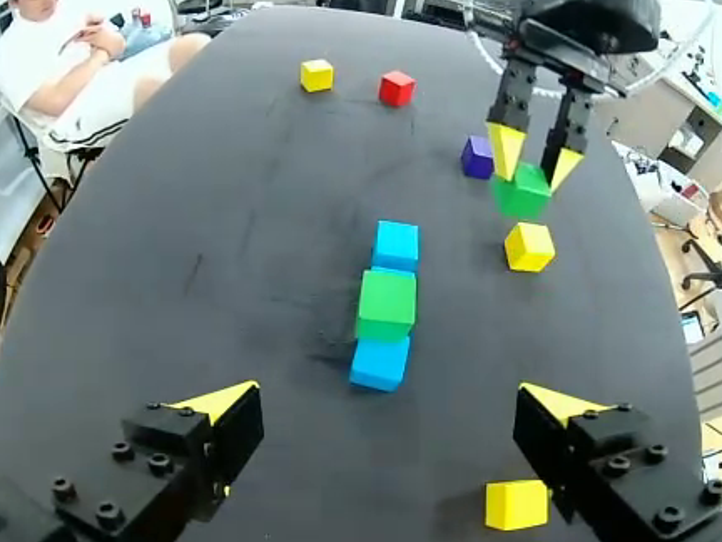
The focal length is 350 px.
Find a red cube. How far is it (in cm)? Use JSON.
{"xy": [398, 86], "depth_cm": 37.5}
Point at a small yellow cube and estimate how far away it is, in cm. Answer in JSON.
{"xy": [316, 72], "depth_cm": 37.0}
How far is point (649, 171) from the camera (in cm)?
152.6
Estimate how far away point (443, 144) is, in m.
0.37
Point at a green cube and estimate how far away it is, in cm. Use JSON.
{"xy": [388, 293], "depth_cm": 19.4}
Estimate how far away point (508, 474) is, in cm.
19.9
